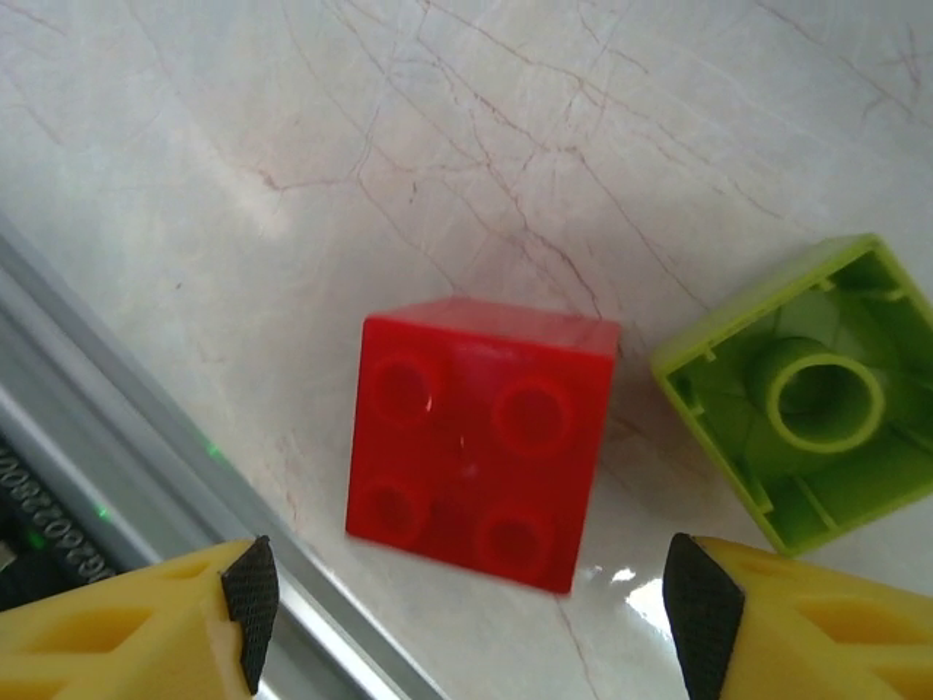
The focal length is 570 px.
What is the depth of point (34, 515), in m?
0.143
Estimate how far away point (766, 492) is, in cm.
9.5
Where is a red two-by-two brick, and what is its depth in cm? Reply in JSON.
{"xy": [481, 438], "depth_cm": 7.0}
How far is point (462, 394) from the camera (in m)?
0.070
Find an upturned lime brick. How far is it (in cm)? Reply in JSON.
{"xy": [809, 394], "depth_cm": 9.1}
